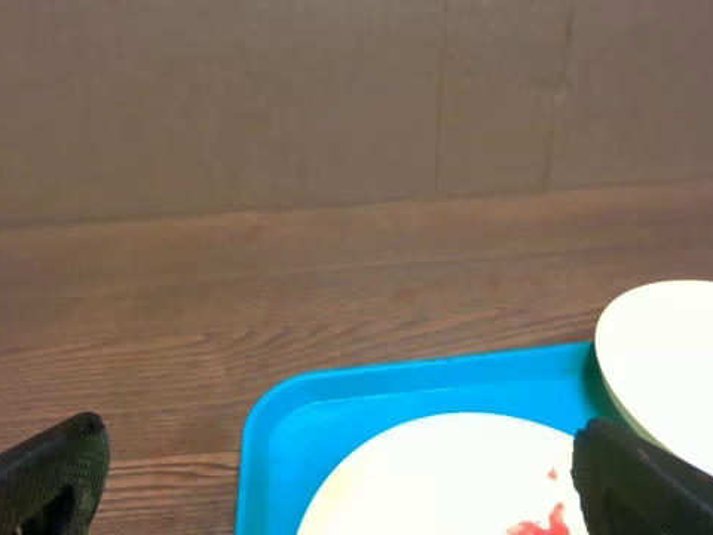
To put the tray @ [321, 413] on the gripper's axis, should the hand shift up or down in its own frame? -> Down.
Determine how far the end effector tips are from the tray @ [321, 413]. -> 23.2 centimetres.
